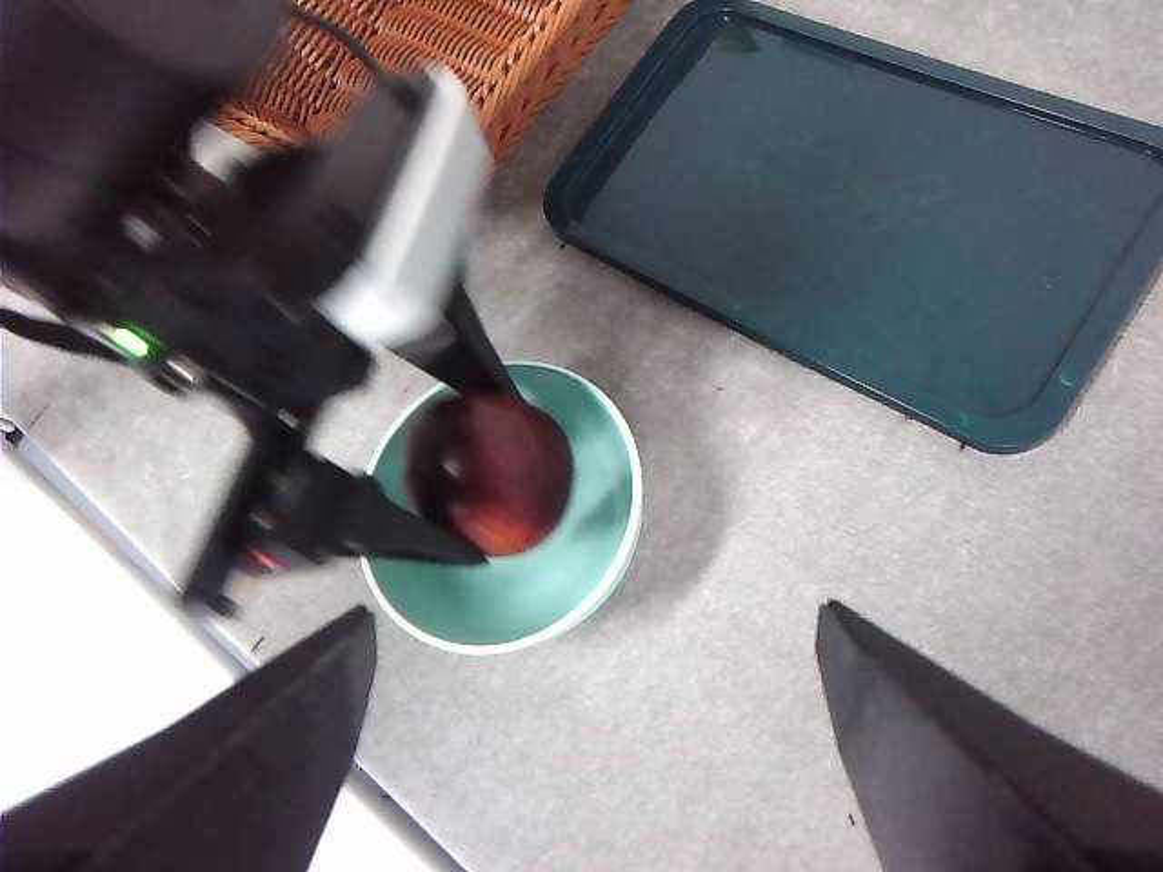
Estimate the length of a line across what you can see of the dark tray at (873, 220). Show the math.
True size ≈ 27.1 cm
Edge pixels: (631, 72), (1129, 319)
Size in pixels = sqrt((1129 - 631)^2 + (319 - 72)^2) = 556 px
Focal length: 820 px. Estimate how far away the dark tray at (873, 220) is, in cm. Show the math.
Depth = focal length * true size / size in pixels = 820 * 27.1 / 556 = 40.0 cm
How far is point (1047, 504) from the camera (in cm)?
31.8
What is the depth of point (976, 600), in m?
0.313
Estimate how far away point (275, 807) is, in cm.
9.2
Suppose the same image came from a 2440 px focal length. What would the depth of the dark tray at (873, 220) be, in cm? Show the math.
Depth = focal length * true size / size in pixels = 2440 * 27.1 / 556 = 118.9 cm
